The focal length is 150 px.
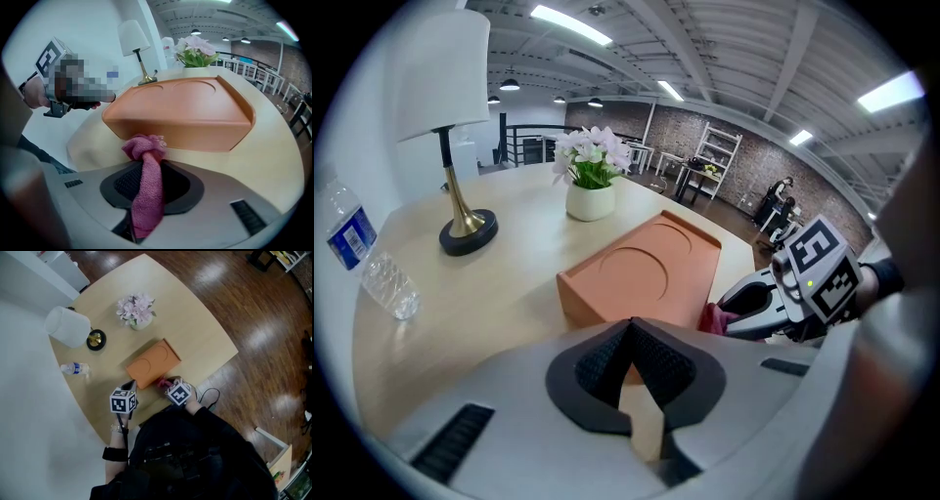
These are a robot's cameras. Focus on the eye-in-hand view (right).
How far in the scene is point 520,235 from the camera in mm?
260

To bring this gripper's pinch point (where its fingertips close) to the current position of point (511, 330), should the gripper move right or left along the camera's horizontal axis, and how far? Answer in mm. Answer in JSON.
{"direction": "left", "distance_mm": 151}

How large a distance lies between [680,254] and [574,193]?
253mm

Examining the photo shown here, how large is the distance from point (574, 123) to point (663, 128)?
12.253 feet

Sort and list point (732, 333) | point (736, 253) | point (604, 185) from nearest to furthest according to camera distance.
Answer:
point (732, 333), point (604, 185), point (736, 253)

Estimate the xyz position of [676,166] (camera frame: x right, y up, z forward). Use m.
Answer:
(1.563, 2.611, 4.294)

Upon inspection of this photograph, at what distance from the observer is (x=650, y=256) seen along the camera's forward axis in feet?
0.64

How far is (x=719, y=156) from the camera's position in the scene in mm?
3581

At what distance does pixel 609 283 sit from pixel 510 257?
0.20m

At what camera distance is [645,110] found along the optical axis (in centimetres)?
381.9

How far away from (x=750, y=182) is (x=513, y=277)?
5395 mm

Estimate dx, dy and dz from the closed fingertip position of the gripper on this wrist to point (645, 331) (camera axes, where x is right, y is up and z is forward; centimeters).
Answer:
(0.3, -0.2, -2.1)

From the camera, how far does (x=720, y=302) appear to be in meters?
0.20

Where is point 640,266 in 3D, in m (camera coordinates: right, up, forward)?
(0.015, -0.024, 0.176)

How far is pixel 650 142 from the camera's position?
171.90 inches

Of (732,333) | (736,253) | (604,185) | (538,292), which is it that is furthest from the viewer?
(736,253)

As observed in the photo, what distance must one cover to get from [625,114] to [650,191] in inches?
218.90

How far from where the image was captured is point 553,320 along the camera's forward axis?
16.6 centimetres

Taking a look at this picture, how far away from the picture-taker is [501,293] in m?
0.17

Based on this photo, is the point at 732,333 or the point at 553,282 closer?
the point at 732,333

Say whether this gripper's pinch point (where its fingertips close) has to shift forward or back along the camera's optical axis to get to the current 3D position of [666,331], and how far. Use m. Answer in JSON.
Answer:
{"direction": "back", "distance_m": 0.025}

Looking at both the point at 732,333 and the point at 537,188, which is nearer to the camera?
the point at 732,333

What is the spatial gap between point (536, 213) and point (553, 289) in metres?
0.22

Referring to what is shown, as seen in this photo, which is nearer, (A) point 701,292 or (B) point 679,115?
(A) point 701,292

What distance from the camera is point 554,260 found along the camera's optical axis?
0.24 meters

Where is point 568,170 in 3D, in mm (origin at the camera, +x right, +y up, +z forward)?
(-118, 152, 264)

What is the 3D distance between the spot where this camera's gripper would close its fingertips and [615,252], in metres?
0.09
